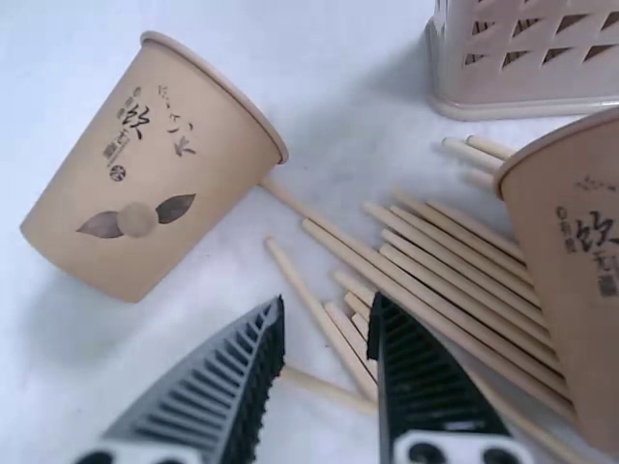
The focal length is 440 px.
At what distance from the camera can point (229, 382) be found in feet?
0.321

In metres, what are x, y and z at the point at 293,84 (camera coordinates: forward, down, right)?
(0.202, -0.065, -0.003)

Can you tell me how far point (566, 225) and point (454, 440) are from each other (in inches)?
2.57

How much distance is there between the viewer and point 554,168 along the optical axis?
0.378 ft

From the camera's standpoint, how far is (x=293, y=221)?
176mm

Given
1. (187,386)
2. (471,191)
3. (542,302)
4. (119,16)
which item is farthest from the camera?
(119,16)

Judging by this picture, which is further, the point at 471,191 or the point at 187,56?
the point at 471,191

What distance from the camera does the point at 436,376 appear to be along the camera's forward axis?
0.315 feet

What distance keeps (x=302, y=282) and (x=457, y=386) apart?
3.11 inches

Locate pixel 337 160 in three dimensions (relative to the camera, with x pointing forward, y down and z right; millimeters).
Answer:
(184, -28, 16)

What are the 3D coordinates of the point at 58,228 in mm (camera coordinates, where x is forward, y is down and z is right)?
(134, 1, -73)

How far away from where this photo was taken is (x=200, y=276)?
0.173m

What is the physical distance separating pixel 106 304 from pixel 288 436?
8.6cm

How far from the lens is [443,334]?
0.511 ft

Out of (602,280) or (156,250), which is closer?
(602,280)

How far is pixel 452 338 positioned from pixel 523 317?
25 millimetres

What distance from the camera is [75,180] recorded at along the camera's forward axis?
13.6 centimetres

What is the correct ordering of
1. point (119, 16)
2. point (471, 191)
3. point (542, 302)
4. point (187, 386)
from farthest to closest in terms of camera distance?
point (119, 16)
point (471, 191)
point (542, 302)
point (187, 386)

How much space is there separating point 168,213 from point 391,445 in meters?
0.095

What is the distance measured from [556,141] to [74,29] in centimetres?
23.5

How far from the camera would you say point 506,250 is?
15.9cm

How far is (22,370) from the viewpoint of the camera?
169mm

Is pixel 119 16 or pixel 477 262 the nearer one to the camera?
pixel 477 262
